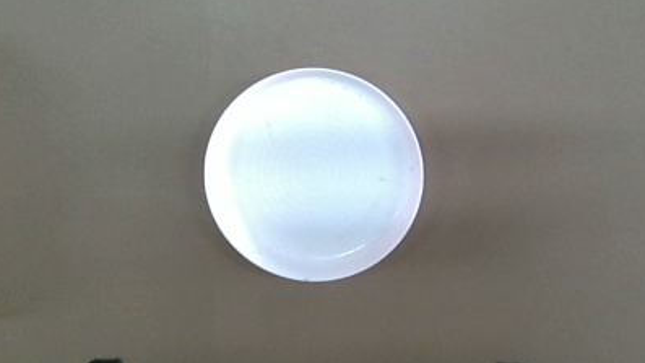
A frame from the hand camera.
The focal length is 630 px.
From the camera, how far is the plate seen at (x=312, y=174)?
A) 114 mm
B) 547 mm
C) 250 mm
Answer: B) 547 mm
Would a 100 mm slot accommodate the plate seen at (x=312, y=174) widthwise?
A) No
B) Yes
Answer: A) No
